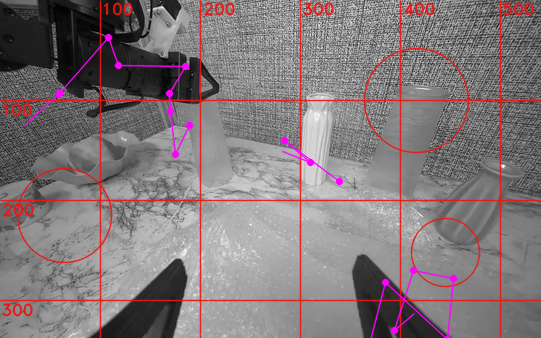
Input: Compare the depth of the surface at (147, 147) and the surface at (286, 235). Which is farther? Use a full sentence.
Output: Of the pair the surface at (147, 147) and the surface at (286, 235), the one farther out is the surface at (147, 147).
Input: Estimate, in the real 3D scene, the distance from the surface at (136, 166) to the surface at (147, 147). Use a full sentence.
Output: A string stretched from the surface at (136, 166) to the surface at (147, 147) would measure 12.8 centimetres.
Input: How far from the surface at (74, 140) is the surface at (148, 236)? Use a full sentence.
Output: The straight-line distance between the surface at (148, 236) and the surface at (74, 140) is 44.6 centimetres.
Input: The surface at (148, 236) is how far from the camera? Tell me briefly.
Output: The scene depth at the surface at (148, 236) is 36.5 centimetres.
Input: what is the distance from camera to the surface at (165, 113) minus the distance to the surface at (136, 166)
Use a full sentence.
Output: How much farther the surface at (165, 113) is than the surface at (136, 166) from the camera: 19.5 centimetres.
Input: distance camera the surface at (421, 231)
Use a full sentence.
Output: From where the picture was taken, the surface at (421, 231) is about 33.4 centimetres away.
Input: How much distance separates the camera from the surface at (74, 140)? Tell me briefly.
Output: The scene depth at the surface at (74, 140) is 57.0 centimetres.
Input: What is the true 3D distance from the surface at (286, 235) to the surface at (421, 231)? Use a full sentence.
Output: The surface at (286, 235) and the surface at (421, 231) are 23.7 centimetres apart.
